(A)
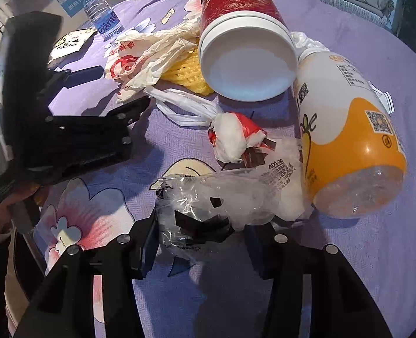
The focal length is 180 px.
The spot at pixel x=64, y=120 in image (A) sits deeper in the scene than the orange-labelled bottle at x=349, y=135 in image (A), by 3 cm.
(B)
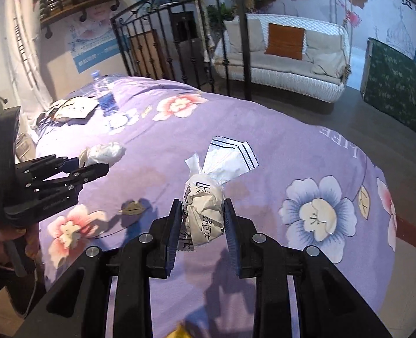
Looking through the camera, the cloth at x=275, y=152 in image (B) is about 31 cm away.
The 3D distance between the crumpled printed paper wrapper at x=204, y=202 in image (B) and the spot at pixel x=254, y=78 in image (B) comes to 130 cm.
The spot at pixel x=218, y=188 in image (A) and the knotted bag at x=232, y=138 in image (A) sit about 3 cm from each other.
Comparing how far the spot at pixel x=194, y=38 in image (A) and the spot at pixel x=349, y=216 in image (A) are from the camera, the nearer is the spot at pixel x=349, y=216 in image (A).
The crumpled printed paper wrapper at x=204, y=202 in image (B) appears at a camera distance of 11 cm.
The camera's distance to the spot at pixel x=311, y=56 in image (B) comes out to 108 cm.
